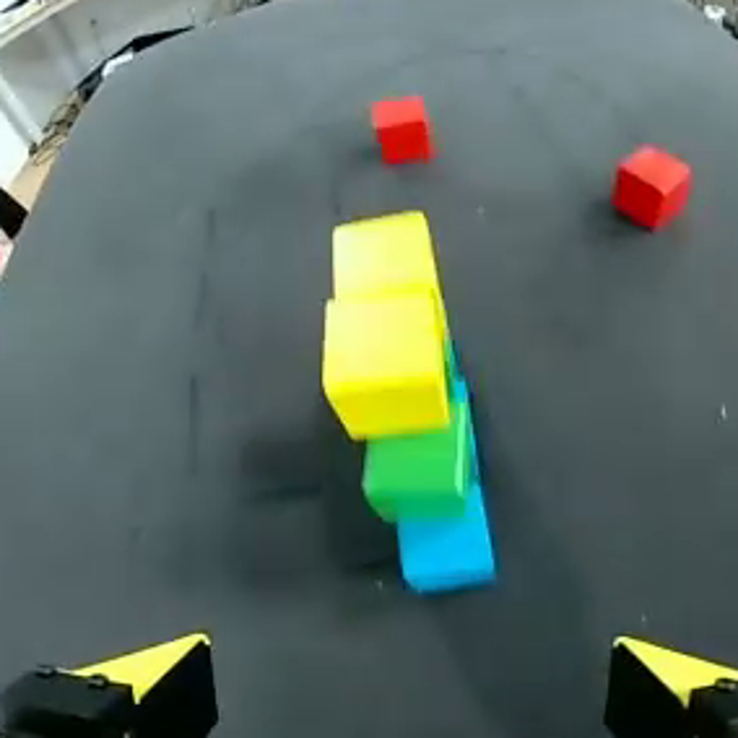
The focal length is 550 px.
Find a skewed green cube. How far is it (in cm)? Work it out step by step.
Pixel: (419, 474)
Edges: (363, 462), (470, 458)
Size in pixels = √((470 − 363)² + (462 − 458)²) = 107 px
True size ≈ 3.2 cm
Distance from the camera = focal length × true size / size in pixels = 550 × 3.2 / 107 = 16.4 cm
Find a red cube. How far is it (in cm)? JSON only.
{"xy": [650, 185], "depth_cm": 23.3}
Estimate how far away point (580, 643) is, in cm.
18.7
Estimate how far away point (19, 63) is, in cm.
172.5
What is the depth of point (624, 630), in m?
0.186
